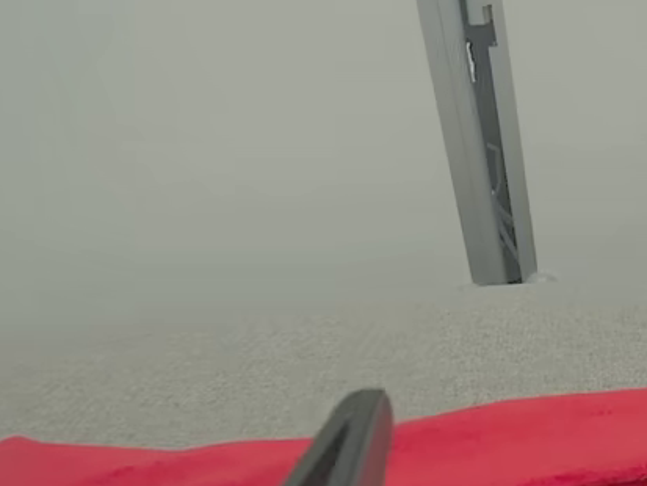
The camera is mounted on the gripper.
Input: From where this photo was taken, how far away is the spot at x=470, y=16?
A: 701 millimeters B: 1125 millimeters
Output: A
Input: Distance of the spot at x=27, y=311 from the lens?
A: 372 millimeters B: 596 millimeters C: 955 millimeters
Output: C
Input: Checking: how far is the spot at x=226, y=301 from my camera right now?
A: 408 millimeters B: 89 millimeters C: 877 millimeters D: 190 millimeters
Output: C
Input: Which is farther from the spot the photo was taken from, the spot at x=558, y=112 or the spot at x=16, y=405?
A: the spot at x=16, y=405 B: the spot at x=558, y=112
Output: B
